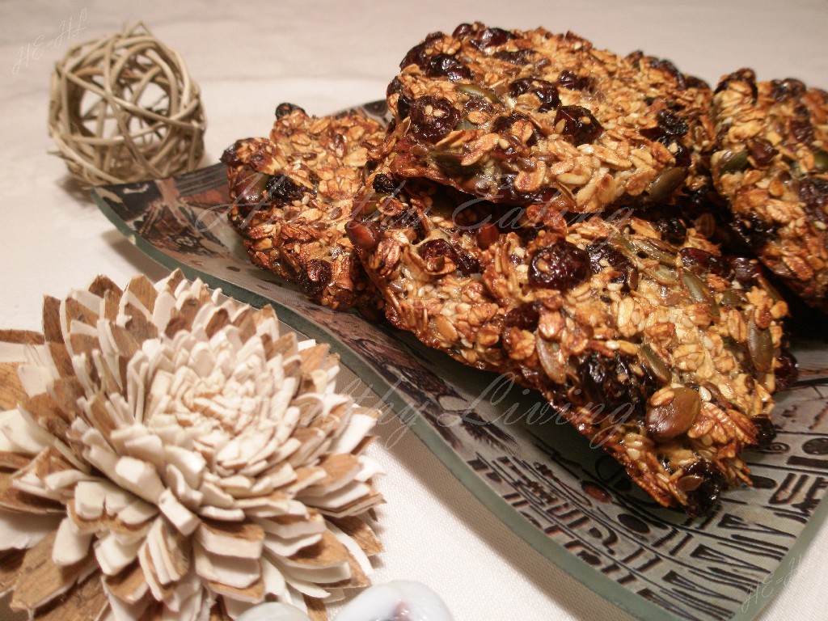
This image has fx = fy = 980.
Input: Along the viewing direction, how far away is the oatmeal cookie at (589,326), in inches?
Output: approx. 7.2 inches
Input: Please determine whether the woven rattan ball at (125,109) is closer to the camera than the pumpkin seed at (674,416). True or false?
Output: false
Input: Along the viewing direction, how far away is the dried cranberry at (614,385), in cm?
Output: approx. 17.9 centimetres
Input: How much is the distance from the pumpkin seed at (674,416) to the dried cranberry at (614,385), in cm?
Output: approx. 1.2 centimetres
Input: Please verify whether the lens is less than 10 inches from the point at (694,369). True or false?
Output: true
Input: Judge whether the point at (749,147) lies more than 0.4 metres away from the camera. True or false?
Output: false
